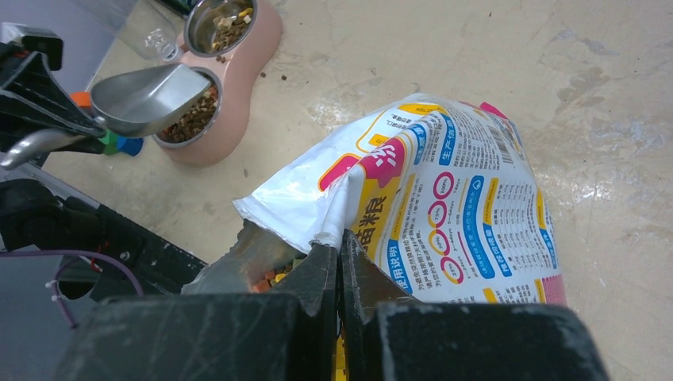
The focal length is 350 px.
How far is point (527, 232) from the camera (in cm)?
27.6
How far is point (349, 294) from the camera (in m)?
0.082
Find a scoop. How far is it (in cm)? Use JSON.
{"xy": [144, 98], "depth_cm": 39.3}
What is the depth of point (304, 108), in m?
0.515
